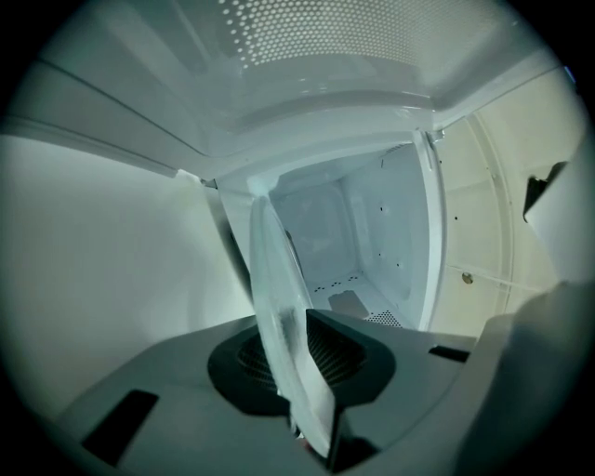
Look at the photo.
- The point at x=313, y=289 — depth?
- 39.8 centimetres
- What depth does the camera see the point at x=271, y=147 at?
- 8.5 centimetres
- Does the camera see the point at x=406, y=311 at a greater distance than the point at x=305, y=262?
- nope
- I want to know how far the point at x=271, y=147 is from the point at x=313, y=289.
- 38.3 centimetres
